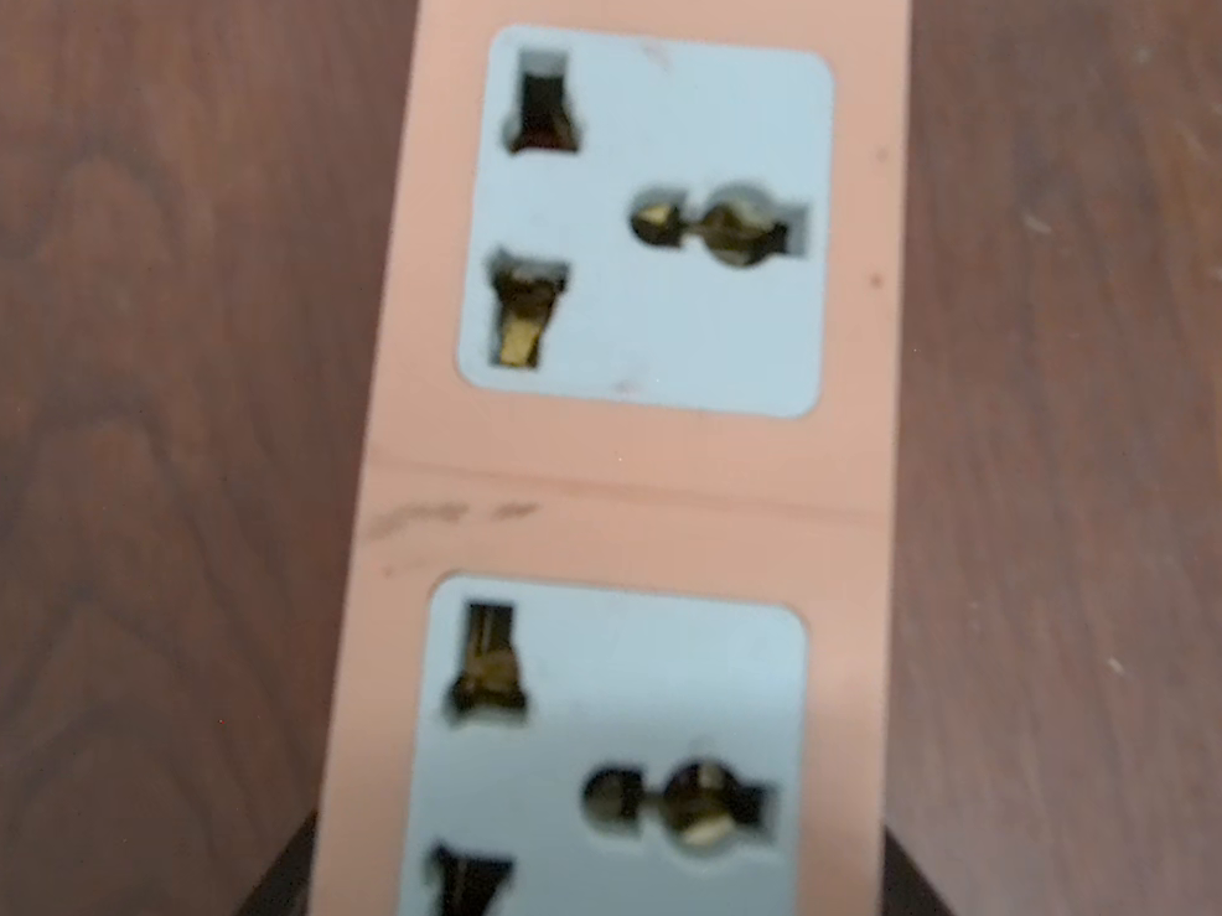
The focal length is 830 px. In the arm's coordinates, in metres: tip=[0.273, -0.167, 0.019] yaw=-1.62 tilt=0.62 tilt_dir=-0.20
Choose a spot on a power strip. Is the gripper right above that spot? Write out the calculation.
Power strip: at (497, 867)
Where the gripper would land: (584, 781)
Error right in the picture ≈ -0.011 m
Error up in the picture ≈ 0.005 m (measured in the arm's xy plane; from this camera angle, the point appears below the landing spot)
Picture right, in the arm's axes = (cos(yaw), sin(yaw)) = (cos(-1.62), sin(-1.62)) = (-0.049, -0.999)
Picture up, in the arm's axes = (-sin(yaw), cos(yaw)) = (0.999, -0.049)
Move = error right × picture right + error up × picture up = -0.011 × (-0.049, -0.999) + 0.005 × (0.999, -0.049) = (0.006, 0.011) m
Target = tip + move = (0.273, -0.167) + (0.006, 0.011) = (0.279, -0.156) m
Length of the move = √(0.006² + 0.011²) = 0.013 m
Lined up (within 0.02 m)? 0.013 < 0.02, so yes
